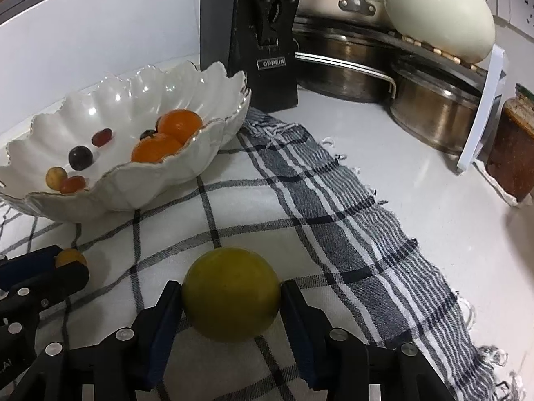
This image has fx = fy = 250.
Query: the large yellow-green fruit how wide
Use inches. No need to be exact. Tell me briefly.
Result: roughly 2 inches
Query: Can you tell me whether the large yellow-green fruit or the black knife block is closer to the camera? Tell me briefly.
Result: It looks like the large yellow-green fruit is nearer.
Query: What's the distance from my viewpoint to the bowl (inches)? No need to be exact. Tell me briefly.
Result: Close to 12 inches.
